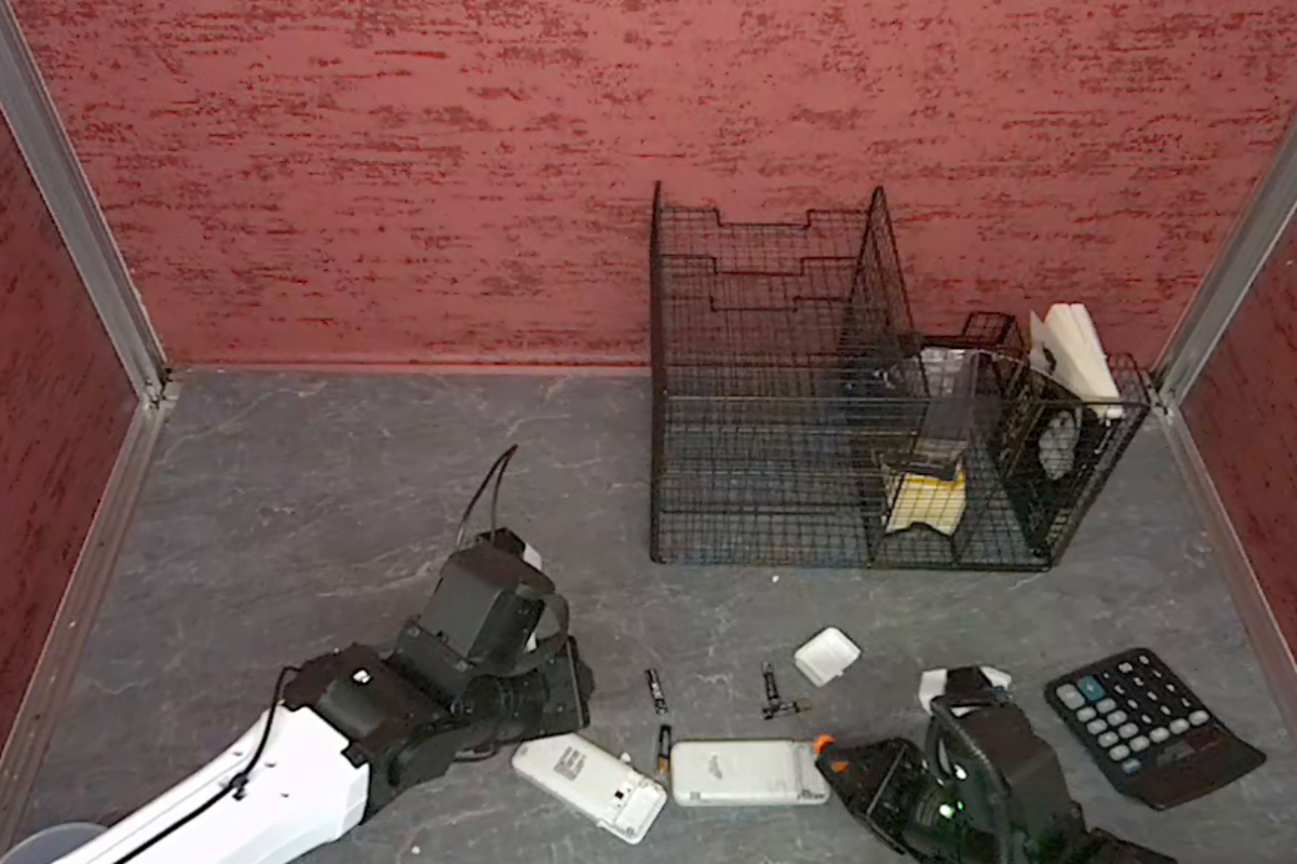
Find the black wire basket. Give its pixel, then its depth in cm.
(800, 416), 120.5 cm
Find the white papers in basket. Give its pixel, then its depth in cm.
(1062, 342), 99.8 cm
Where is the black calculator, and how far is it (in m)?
(1130, 710), 0.952 m
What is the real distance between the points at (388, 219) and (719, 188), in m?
0.34
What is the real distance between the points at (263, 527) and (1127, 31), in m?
0.94
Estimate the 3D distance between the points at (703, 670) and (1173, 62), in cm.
70.4
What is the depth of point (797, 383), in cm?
124.4
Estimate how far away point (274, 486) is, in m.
1.14
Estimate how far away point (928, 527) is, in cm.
107.2
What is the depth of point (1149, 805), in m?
0.88
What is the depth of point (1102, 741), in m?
0.93
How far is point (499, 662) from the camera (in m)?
0.64
